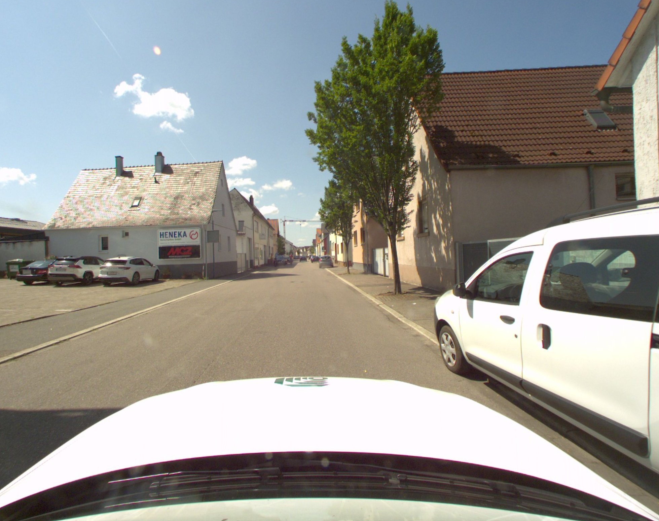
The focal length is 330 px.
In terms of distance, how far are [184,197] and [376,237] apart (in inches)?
578

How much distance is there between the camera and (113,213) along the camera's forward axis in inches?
895

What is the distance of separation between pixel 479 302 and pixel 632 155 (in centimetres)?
388

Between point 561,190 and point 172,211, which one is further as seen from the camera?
point 172,211

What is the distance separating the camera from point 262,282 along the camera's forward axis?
60.2 ft

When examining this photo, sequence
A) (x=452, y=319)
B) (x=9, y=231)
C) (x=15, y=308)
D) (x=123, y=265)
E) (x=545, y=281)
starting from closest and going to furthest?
1. (x=545, y=281)
2. (x=452, y=319)
3. (x=15, y=308)
4. (x=123, y=265)
5. (x=9, y=231)

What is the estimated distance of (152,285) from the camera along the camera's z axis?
18069mm

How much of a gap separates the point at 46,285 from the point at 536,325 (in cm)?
2271

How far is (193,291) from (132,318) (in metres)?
6.55

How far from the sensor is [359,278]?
1963 cm

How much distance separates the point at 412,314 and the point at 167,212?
20.7 m

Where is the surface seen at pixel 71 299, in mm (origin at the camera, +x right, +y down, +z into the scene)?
(-10163, 1510, 11849)

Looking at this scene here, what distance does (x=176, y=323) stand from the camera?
7.38 metres

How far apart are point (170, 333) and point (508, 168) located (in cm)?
1125

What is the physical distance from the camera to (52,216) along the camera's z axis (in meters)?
22.6

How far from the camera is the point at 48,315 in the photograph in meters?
8.22

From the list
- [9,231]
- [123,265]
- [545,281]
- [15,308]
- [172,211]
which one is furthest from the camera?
[9,231]

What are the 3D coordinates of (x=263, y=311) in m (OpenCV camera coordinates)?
(-1.83, 1.36, 8.81)

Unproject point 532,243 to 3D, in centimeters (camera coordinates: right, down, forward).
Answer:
(176, -15, 306)

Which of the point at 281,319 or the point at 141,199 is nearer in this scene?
the point at 281,319

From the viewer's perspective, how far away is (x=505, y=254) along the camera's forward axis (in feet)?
11.2

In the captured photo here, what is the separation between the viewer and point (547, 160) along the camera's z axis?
11456 millimetres

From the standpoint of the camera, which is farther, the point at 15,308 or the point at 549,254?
the point at 15,308
